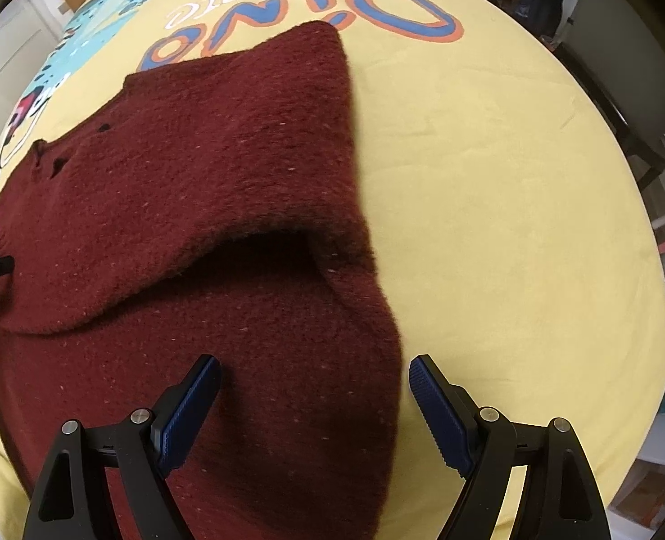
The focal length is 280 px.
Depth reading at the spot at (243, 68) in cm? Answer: 13.8 centimetres
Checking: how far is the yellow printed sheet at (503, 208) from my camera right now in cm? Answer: 13.4 centimetres
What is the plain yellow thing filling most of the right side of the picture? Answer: It is a yellow cloth spread over a rounded surface.
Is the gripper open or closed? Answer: It is open.
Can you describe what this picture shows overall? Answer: A dark red piece of fuzzy fabric, which looks like a garment, lies partly folded over on a yellow printed cloth covering a rounded surface. Two black gripper fingers with dark blue pads reach in from the bottom edge. Parts of a room are visible around the edges.
